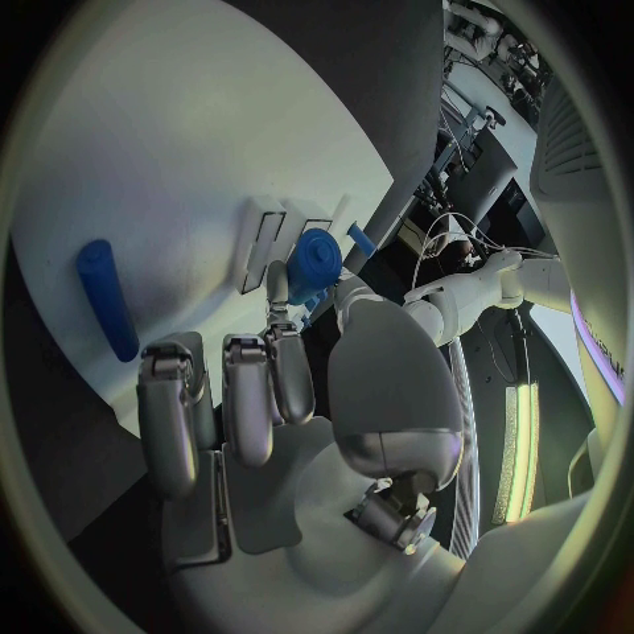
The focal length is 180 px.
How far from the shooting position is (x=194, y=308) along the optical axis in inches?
4.19

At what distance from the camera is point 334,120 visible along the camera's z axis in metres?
0.089

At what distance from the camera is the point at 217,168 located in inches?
2.43

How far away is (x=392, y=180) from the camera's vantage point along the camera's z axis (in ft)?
0.824

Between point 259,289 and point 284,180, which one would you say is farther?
point 259,289

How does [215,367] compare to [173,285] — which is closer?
[173,285]

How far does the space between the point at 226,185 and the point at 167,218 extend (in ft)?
0.101

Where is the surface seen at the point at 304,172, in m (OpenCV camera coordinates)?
(-0.005, -0.078, 0.105)

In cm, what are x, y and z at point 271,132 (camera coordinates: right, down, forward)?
(-2.0, -7.3, 6.9)

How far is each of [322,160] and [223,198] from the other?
2.97 inches

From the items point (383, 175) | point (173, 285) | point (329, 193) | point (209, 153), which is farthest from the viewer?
point (383, 175)

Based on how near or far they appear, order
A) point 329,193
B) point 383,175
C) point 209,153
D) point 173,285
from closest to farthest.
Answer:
point 209,153, point 173,285, point 329,193, point 383,175

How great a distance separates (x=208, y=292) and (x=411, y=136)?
31.6 centimetres

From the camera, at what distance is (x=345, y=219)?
0.194 meters

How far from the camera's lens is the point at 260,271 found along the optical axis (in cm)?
12.3

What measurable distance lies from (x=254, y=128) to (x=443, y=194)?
0.805 metres

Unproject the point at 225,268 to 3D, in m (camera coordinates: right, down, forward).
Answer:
(-0.058, -0.025, 0.108)

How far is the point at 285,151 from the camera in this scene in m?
0.083

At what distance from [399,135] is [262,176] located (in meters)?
0.206

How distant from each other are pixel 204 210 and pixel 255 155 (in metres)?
0.033

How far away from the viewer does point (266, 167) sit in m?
0.082

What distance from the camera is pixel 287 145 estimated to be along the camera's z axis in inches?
3.18

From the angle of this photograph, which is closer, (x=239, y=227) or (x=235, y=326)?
(x=239, y=227)
